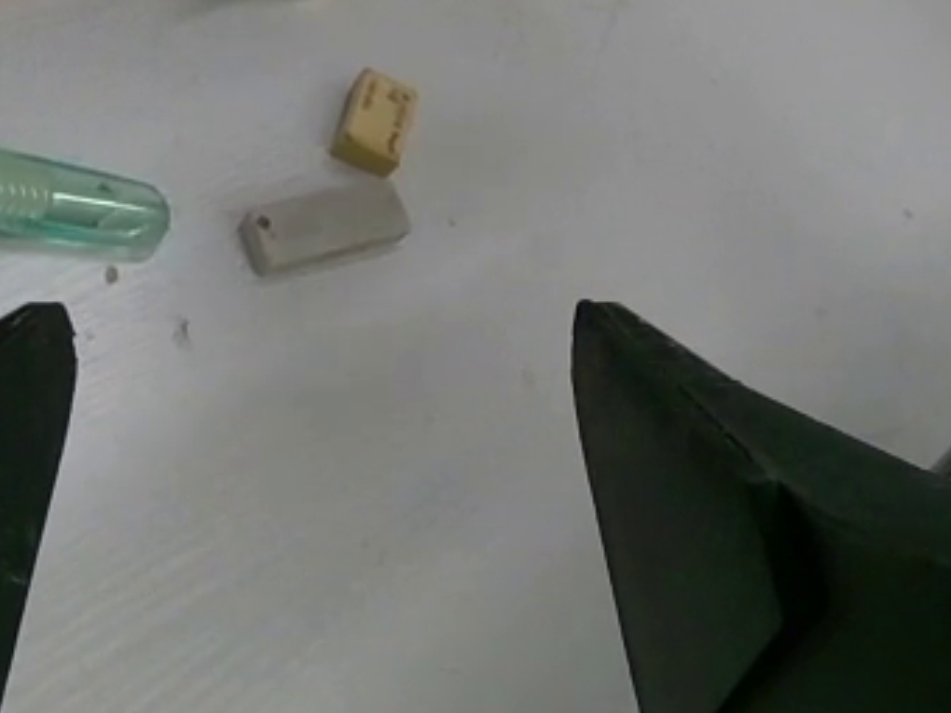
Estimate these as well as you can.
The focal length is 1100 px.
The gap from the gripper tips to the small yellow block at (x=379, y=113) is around 24 centimeters.
